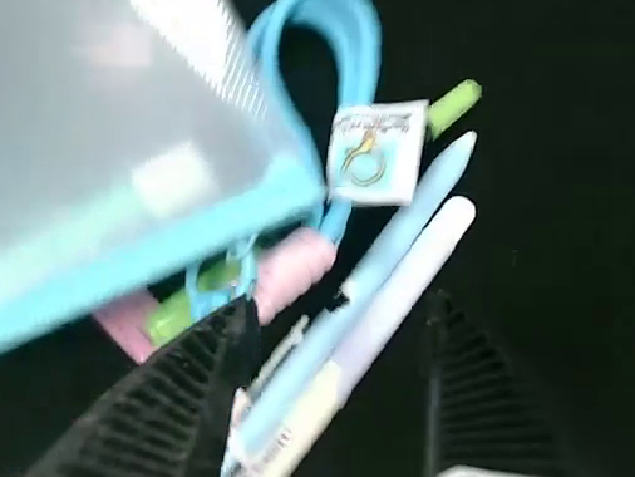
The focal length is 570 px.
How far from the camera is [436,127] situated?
0.649 ft

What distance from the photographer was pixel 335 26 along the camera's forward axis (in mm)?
192

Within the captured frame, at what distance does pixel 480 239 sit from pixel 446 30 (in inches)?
3.09

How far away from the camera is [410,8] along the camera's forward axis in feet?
0.694

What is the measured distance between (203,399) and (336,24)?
13.9cm

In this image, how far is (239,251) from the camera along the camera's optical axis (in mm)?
161

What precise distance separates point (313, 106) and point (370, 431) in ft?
0.373

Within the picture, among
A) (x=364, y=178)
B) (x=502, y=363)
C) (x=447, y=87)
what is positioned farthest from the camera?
(x=447, y=87)

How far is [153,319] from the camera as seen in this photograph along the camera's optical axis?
16.1 centimetres

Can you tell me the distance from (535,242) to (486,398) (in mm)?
131

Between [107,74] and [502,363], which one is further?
[107,74]

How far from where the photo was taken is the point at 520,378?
0.103 m

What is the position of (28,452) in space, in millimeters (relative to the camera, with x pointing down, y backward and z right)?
(65, -170, -87)

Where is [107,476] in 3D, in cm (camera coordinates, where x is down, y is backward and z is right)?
(3.4, -8.1, -3.0)

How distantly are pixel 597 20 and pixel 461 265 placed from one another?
0.374 feet

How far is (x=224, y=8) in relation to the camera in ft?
0.630

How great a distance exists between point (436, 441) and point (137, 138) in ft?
0.445

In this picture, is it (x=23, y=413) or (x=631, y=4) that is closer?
(x=23, y=413)

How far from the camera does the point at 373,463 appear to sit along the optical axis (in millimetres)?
193

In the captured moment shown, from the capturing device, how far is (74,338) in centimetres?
17.6

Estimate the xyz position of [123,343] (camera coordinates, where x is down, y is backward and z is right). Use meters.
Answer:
(0.030, -0.163, -0.056)

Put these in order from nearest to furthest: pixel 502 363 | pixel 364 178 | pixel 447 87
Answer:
1. pixel 502 363
2. pixel 364 178
3. pixel 447 87

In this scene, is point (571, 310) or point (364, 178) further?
point (571, 310)
